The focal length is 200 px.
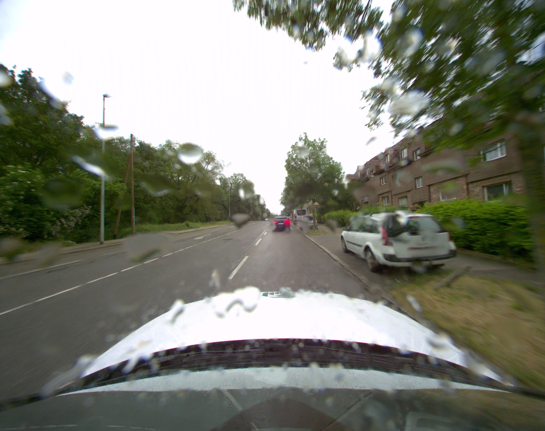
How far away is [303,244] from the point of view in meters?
10.9

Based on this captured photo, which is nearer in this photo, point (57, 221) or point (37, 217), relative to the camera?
point (37, 217)

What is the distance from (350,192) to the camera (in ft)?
87.1

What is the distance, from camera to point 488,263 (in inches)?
205

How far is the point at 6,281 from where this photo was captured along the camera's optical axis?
17.1 ft

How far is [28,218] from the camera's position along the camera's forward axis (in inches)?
430

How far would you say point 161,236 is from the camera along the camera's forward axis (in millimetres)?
18898

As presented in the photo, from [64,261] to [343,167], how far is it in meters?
17.9

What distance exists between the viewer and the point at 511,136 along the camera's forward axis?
8.16ft

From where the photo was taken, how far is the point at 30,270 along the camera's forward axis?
6518 mm

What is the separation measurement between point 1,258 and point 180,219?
41268 mm

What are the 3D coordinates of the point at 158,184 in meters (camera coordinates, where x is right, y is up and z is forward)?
(-20.81, 5.21, 36.05)

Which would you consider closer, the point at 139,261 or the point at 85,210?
the point at 139,261

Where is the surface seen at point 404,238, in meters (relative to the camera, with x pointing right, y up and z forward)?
(2.91, -0.55, 4.62)

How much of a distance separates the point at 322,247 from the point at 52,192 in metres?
15.2

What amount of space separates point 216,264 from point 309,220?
47.7 feet

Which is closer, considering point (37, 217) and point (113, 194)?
point (37, 217)

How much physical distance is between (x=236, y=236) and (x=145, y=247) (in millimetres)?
5871

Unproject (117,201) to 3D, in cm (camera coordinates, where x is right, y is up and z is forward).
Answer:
(-1180, 92, 1514)

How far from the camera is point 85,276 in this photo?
17.8ft

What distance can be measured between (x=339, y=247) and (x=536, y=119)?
23.7ft

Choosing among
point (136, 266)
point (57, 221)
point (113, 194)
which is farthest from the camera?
point (113, 194)

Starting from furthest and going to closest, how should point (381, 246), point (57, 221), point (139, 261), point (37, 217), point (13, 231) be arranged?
point (57, 221) > point (37, 217) > point (13, 231) > point (139, 261) > point (381, 246)
